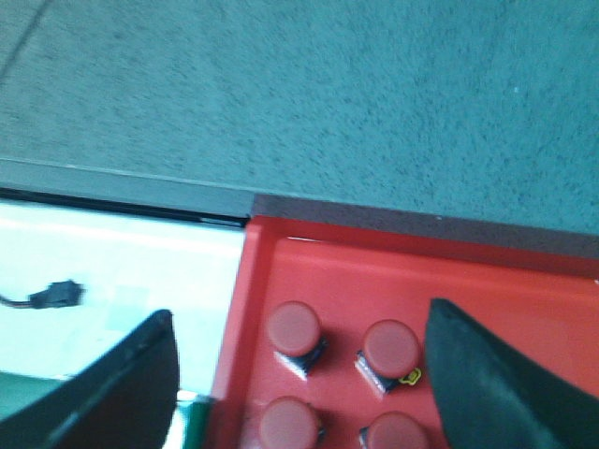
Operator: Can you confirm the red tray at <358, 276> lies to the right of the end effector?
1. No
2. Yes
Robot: 2
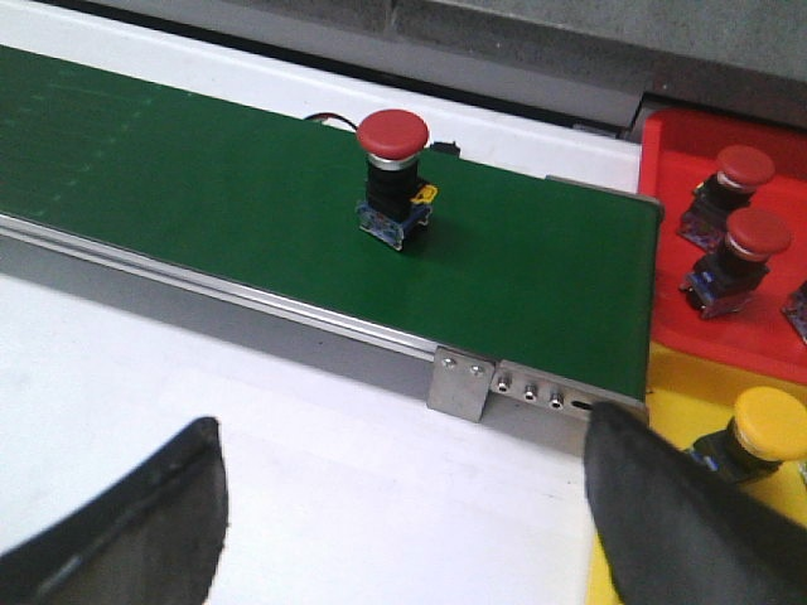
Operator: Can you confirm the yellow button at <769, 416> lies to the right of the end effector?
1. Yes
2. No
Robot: 1
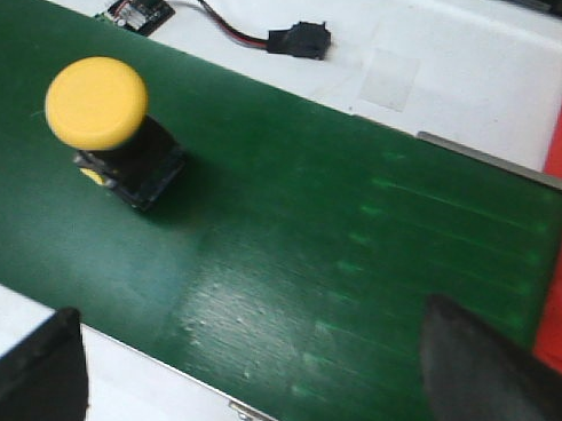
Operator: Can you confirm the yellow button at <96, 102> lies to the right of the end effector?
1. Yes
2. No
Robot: 2
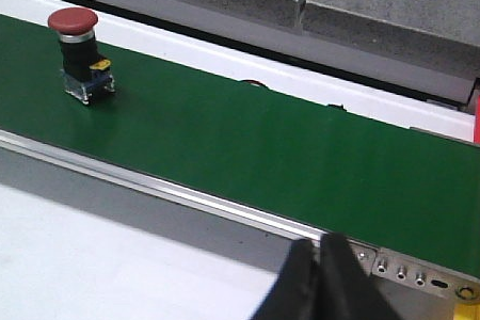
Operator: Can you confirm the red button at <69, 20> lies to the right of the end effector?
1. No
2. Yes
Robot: 1
